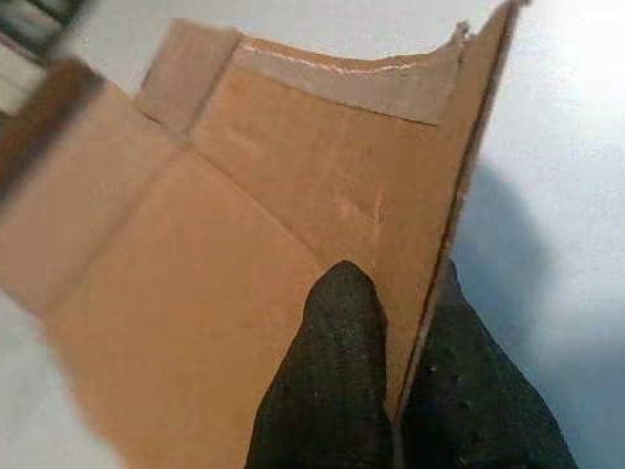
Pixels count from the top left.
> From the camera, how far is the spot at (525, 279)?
100 millimeters from the camera.
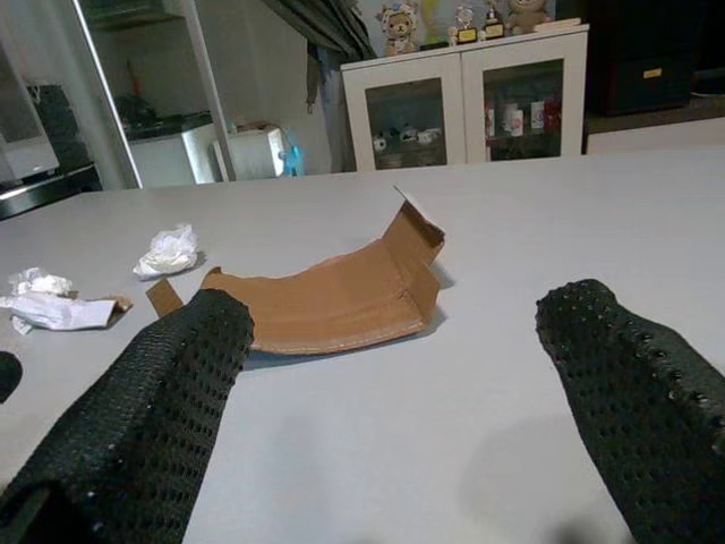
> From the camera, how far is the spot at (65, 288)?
431 millimeters from the camera.
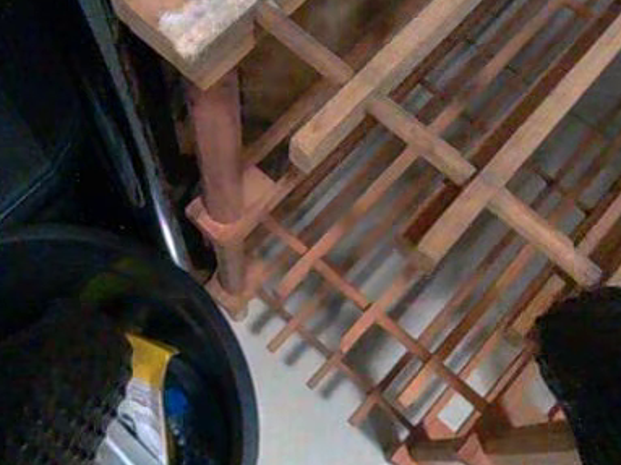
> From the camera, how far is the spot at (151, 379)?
501 millimeters from the camera.
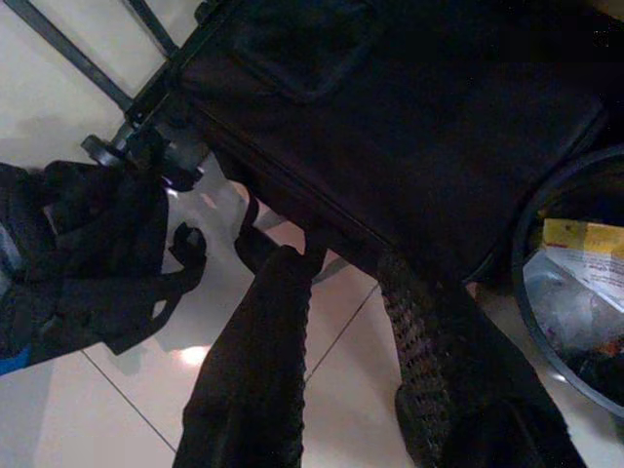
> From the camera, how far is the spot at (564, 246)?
469 millimeters from the camera.
